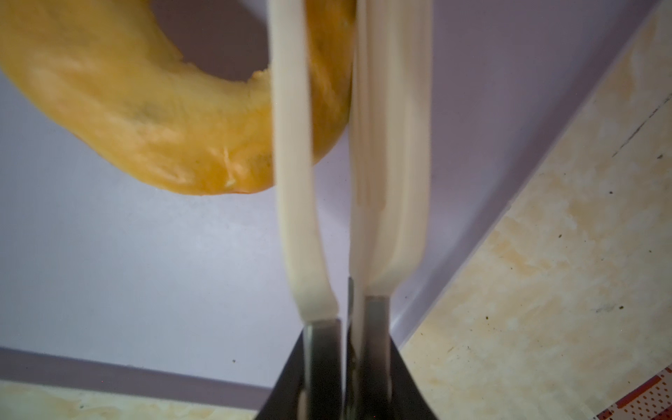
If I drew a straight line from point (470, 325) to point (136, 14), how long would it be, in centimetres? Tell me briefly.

distance from point (470, 325) to point (136, 14) is roughly 25.1cm

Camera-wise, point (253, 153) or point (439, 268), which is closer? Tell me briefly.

Point (253, 153) and point (439, 268) differ in depth, and the closer of them is point (253, 153).

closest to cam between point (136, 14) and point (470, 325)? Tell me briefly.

Comparing how far point (136, 14) and point (470, 325) are from the camera, the nearer is point (136, 14).

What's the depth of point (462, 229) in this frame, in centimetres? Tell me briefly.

In this image, the depth of point (462, 229) is roughly 14.8cm.

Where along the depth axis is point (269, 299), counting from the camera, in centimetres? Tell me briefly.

Point (269, 299) appears at a camera distance of 14.3cm.

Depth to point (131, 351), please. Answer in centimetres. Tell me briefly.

Point (131, 351) lies at roughly 14.3cm from the camera.

